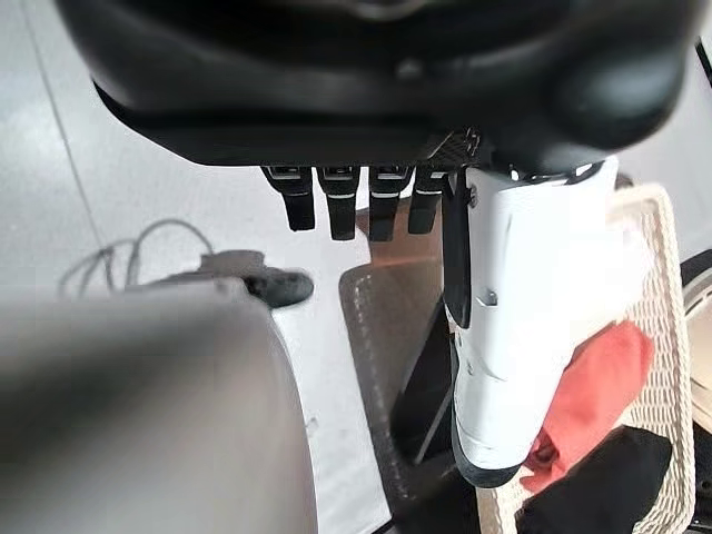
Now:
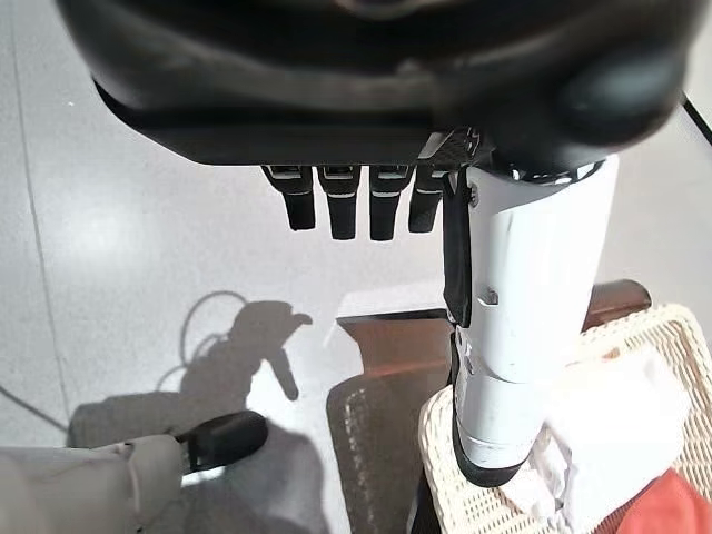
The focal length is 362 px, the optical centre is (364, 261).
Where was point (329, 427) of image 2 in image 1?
[341, 304]
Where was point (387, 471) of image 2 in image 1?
[389, 340]
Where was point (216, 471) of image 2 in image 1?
hidden
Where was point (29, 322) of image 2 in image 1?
[61, 194]
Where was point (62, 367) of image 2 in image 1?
[100, 238]
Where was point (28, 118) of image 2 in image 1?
out of view
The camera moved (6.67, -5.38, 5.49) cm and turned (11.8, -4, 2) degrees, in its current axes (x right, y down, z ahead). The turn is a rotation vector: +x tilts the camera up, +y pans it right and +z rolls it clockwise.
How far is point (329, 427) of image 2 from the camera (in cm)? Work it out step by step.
Match in image 1: (341, 304)
Lens distortion: small
With the camera's turn undone = (341, 304) rotated by (-11.8, 4, -2) degrees = (369, 383)
Disparity in y = 383 - 427 = -44 px
Pixels from centre = 383 - 261 = 122 px
Depth = (focal length * move down - pixels from centre * move ahead) / disparity = (362 * (-5.38) - 122 * 5.49) / (-44) = (-1947.56 - 669.78) / (-44) = -2617.34 / (-44) = 59.5 cm
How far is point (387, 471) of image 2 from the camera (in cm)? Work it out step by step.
Match in image 1: (389, 340)
Lens distortion: small
With the camera's turn undone = (389, 340) rotated by (-11.8, 4, -2) degrees = (422, 423)
Disparity in y = 423 - 471 = -48 px
Pixels from centre = 423 - 261 = 162 px
Depth = (focal length * move down - pixels from centre * move ahead) / disparity = (362 * (-5.38) - 162 * 5.49) / (-48) = (-1947.56 - 889.38) / (-48) = -2836.94 / (-48) = 59.1 cm
